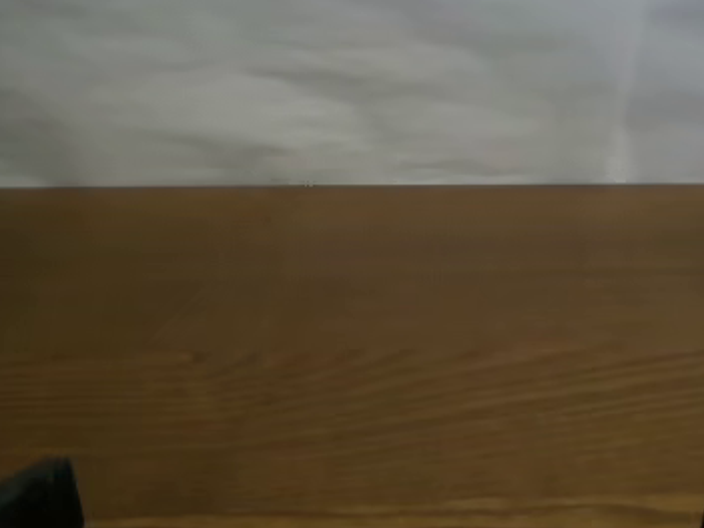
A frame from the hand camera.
- how far away is the surface at [700, 229] from the camera in this shot
In cm, please. No need to be exact.
- 55 centimetres
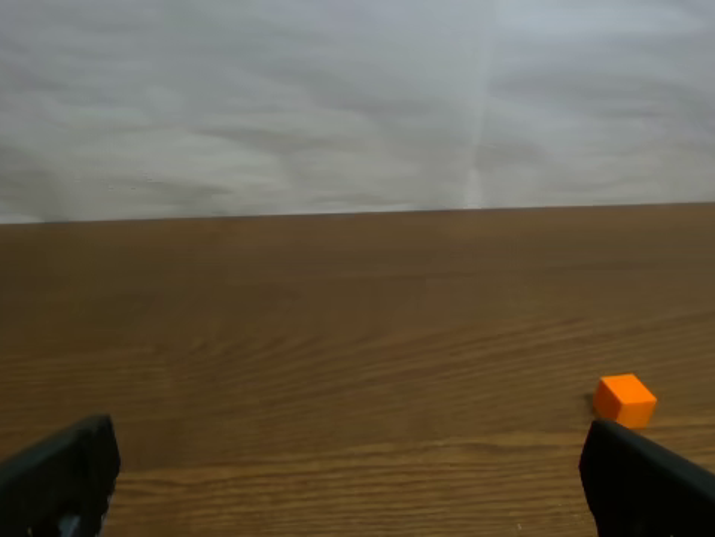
- how far away is the surface at [620, 333] from the camera in this shot
In cm, please. No need to be exact.
- 43 centimetres
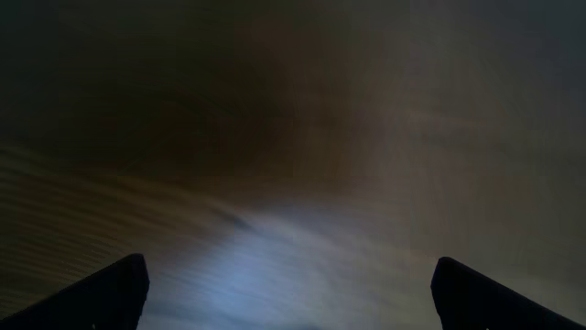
- how far away is the surface at [358, 169] from the camera in this shot
In cm, please. No need to be exact.
- 22 centimetres
